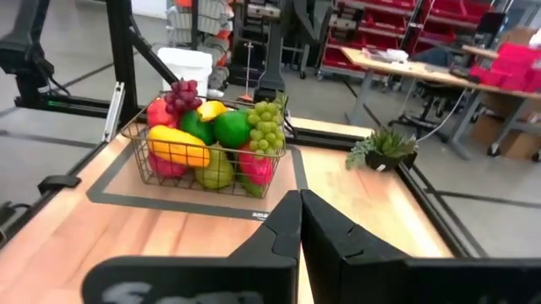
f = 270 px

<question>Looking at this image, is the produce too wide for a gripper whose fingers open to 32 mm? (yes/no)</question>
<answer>Yes</answer>
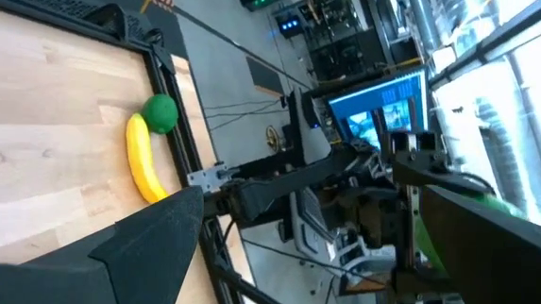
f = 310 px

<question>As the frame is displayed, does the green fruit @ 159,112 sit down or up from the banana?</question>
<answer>Up</answer>
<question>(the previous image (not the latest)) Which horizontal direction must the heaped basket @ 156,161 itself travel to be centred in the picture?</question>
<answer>Right</answer>
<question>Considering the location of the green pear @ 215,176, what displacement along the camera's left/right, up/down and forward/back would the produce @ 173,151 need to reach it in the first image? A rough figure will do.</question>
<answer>Right 62 mm, down 46 mm, forward 44 mm</answer>
